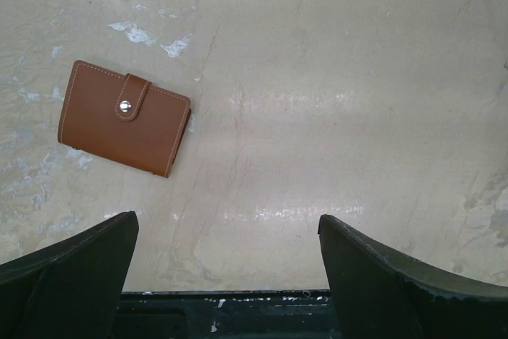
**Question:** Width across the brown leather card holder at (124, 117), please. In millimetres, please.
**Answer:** 106

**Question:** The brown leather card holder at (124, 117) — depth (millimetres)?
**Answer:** 270

